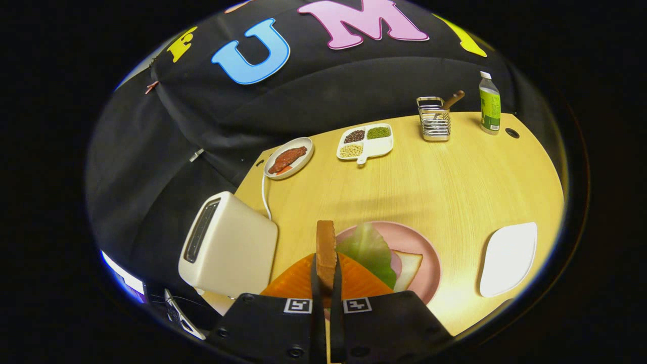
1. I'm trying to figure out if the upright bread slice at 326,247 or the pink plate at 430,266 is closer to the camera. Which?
the upright bread slice
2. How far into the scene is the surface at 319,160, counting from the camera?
51.3 centimeters
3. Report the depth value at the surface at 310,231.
32.7 centimeters
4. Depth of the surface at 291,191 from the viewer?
45.9 centimeters
